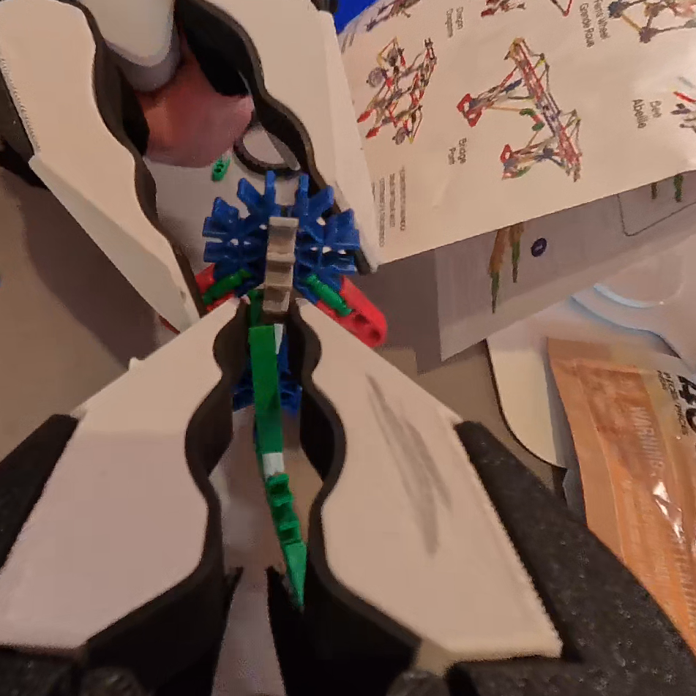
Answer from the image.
Which one is more in the foreground, the green rod seen at (x=269, y=433) or the spot at (x=386, y=62)? Reply in plain English.
It's the green rod seen at (x=269, y=433).
How far does the camera sit from the spot at (x=50, y=131)? Round it. Reply in plain English.
Its depth is about 14cm.
Of the spot at (x=431, y=374) and the spot at (x=126, y=119), which has the smaller depth? Reply in plain English.
Going with the spot at (x=126, y=119).
